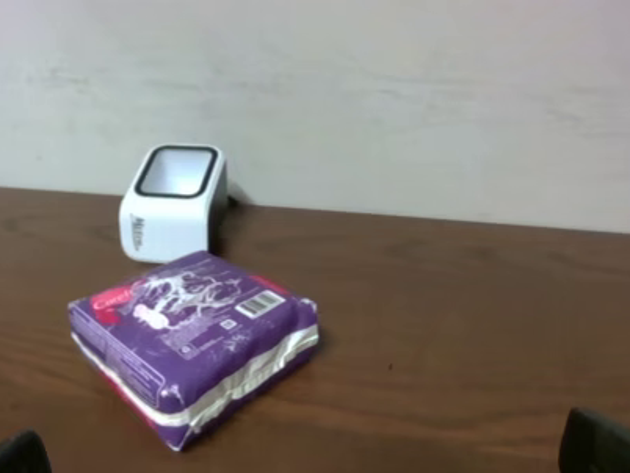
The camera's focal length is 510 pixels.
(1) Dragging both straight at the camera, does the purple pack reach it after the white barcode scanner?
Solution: No.
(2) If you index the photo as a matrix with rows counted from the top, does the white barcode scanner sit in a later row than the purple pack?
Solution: No.
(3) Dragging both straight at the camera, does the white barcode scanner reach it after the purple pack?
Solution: Yes.
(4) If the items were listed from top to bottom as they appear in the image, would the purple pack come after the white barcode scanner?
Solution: Yes.
